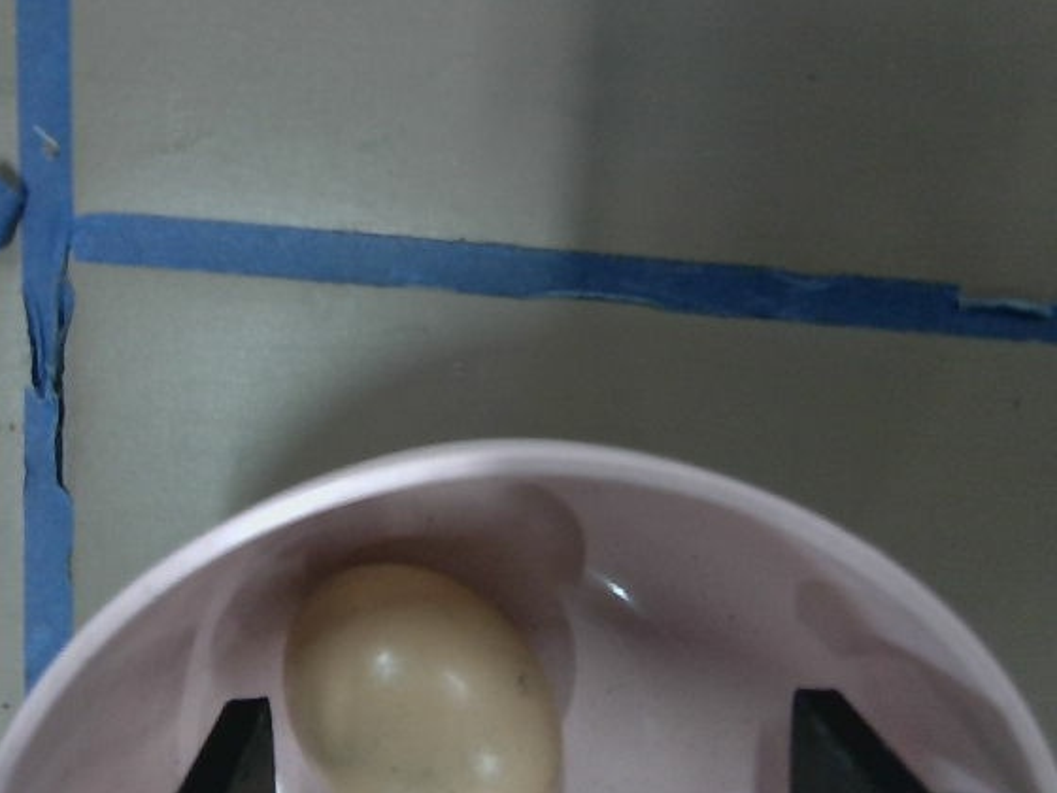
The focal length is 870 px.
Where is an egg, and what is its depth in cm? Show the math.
Location: (421, 705)
Edges: (289, 710), (557, 710)
Size in pixels = 557 - 289 = 268 px
Physical size ~ 4.8 cm
Depth = focal length * physical size / size in pixels = 870 * 4.8 / 268 = 15.6 cm
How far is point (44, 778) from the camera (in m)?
0.129
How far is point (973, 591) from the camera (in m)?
0.182
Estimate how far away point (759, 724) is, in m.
0.170
